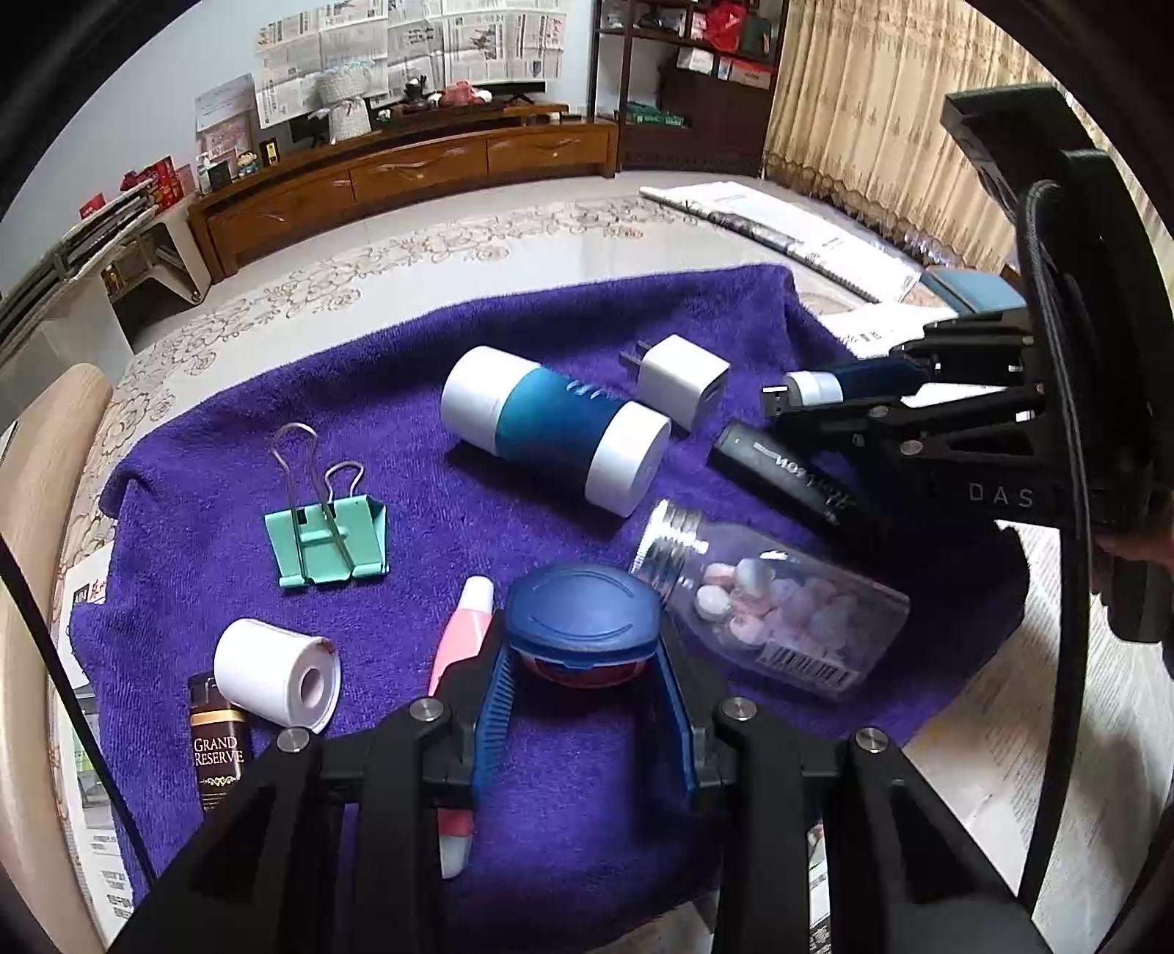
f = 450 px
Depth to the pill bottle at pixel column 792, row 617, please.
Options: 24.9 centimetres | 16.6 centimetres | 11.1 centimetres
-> 11.1 centimetres
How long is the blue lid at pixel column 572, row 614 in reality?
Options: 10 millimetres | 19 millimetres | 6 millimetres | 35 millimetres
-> 35 millimetres
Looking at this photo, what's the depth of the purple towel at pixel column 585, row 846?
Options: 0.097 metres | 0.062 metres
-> 0.097 metres
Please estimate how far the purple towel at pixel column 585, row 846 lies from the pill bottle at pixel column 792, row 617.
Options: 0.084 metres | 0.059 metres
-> 0.084 metres
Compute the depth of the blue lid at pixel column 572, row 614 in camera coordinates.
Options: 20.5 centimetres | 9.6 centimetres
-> 9.6 centimetres
